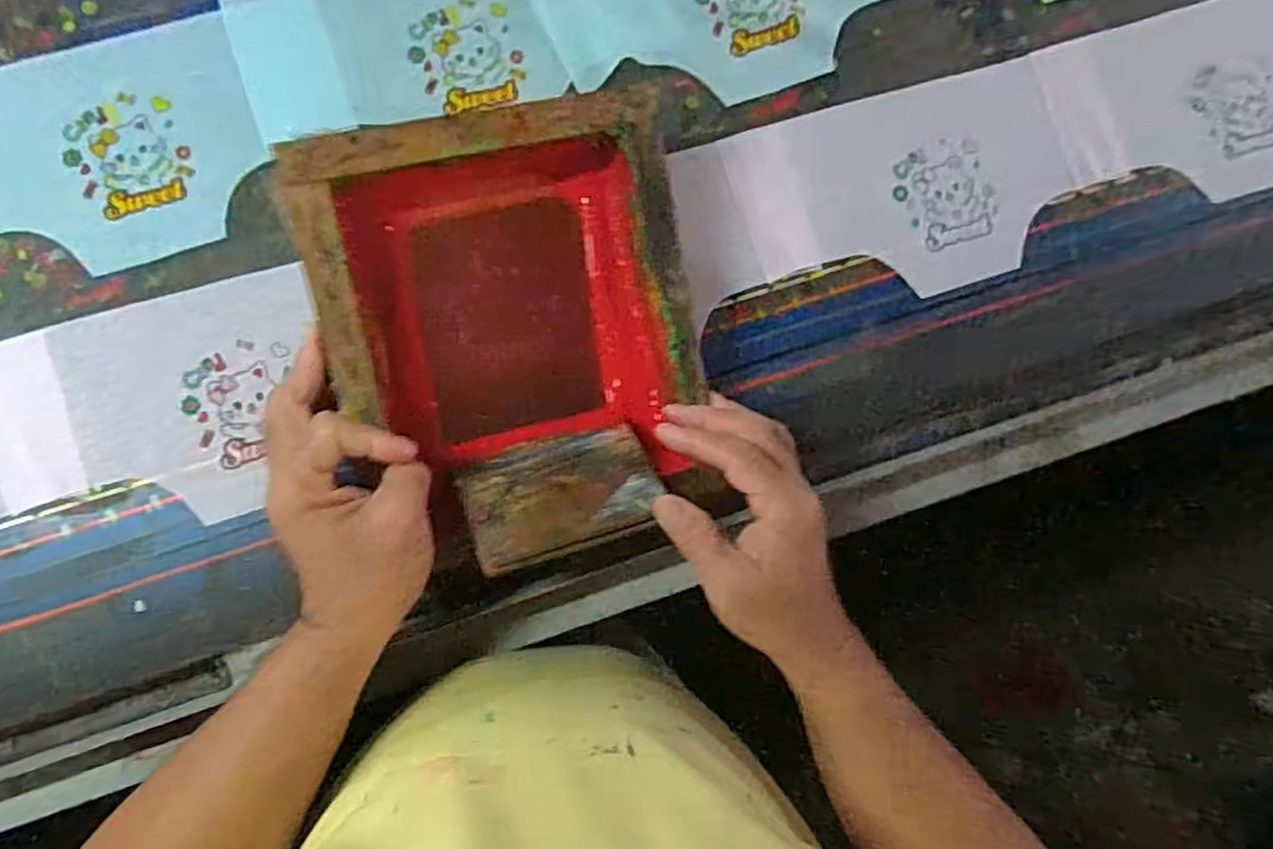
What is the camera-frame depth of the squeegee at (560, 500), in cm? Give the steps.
Opposite edges: (466, 524), (650, 463)
True size across the line of sight: about 12.2 cm
Size in pixels = sqrt((650 - 466)^2 + (524 - 463)^2) = 194 px
Focal length: about 720 px
Distance = focal length * true size / size in pixels = 720 * 12.2 / 194 = 45.3 cm
